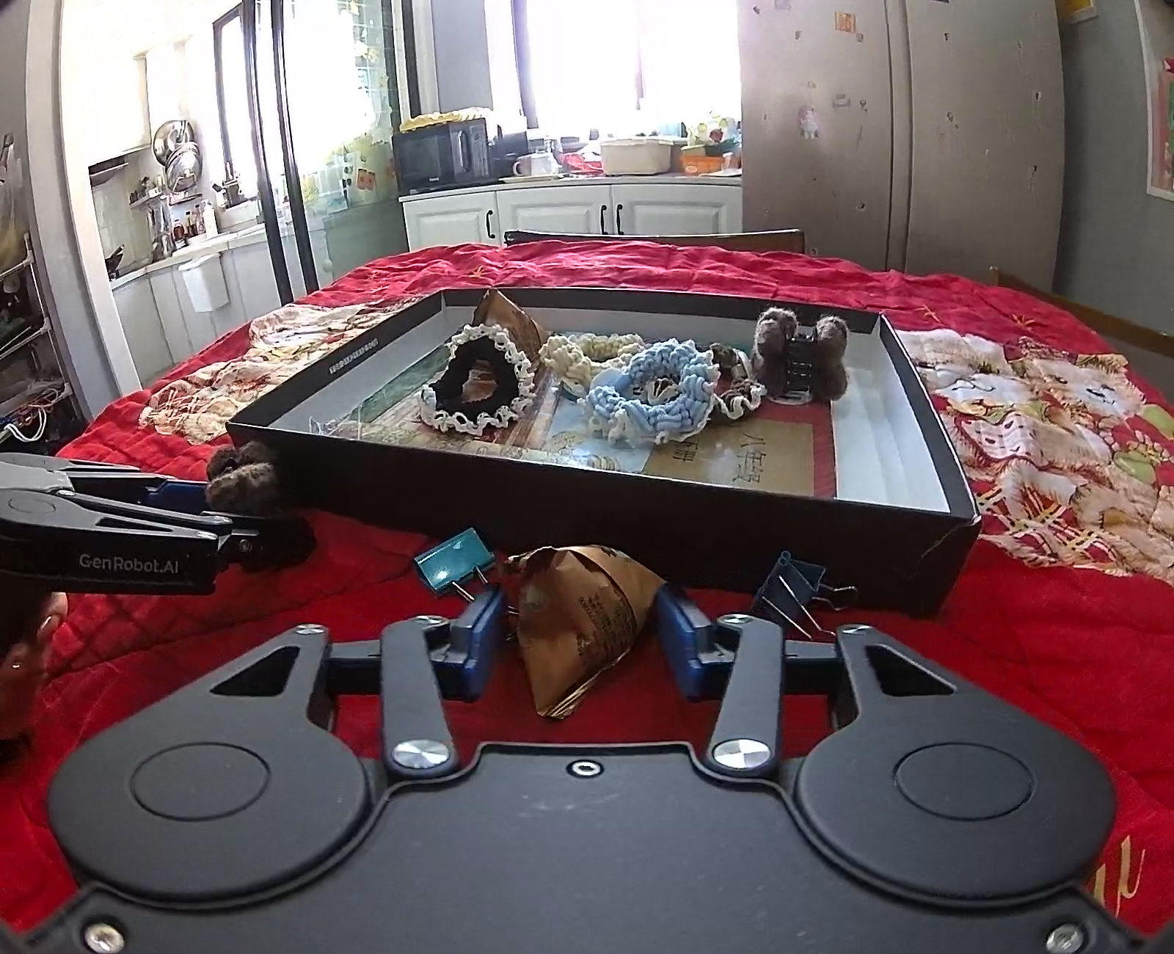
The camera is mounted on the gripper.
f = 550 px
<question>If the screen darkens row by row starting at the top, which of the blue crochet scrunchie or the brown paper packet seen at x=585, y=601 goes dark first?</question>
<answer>The blue crochet scrunchie</answer>
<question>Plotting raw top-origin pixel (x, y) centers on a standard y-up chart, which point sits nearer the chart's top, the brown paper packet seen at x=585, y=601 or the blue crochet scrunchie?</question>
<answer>The brown paper packet</answer>
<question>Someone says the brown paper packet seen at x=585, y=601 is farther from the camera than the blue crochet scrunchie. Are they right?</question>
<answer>No</answer>
